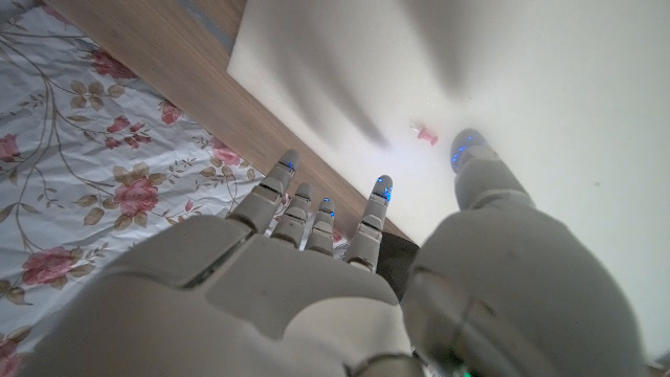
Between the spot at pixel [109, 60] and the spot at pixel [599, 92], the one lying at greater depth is the spot at pixel [109, 60].
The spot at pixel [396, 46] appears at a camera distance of 138 millimeters.
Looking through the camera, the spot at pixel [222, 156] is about 444 millimeters away.
